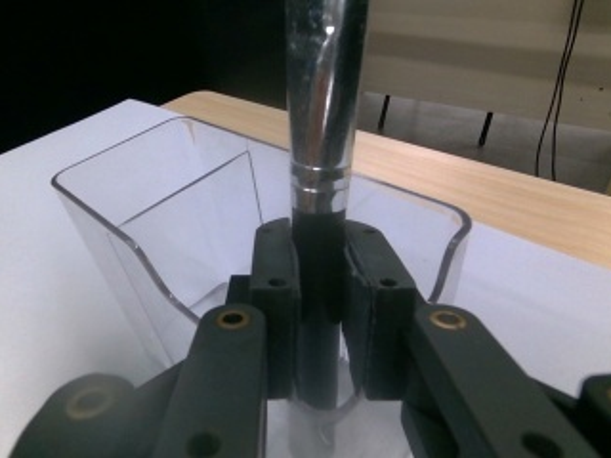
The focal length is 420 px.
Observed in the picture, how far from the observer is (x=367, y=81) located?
58.42 inches

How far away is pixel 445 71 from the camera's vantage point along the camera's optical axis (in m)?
1.302

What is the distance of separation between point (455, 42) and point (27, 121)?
1.134 m

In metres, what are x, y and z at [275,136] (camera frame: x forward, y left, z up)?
(0.416, 0.030, 0.093)

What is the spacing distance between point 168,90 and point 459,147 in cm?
116.7

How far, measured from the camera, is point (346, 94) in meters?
0.076

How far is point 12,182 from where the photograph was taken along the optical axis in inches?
13.88

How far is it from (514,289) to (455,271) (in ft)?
0.418

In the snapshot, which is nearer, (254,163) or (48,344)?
(254,163)

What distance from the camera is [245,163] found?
152 mm

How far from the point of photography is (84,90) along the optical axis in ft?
2.355

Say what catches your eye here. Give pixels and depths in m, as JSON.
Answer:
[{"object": "shiny silver metal ferrule", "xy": [319, 144], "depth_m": 0.080}]

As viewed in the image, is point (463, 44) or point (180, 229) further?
point (463, 44)

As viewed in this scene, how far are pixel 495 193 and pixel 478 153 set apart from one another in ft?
4.552

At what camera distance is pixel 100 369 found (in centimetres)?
19.5

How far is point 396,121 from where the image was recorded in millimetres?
1855

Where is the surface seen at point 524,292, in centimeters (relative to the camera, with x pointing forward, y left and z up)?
(21.1, -10.7, -3.2)

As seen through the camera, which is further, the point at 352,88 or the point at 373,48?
the point at 373,48
